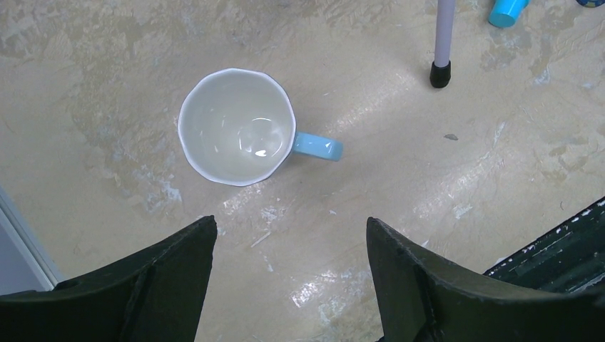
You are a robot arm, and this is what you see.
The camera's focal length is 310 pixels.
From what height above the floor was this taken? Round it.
Roughly 13 in
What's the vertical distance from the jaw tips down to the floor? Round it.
Roughly 7 in
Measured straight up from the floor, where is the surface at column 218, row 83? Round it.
Roughly 4 in
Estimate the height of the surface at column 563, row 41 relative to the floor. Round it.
Roughly 0 in
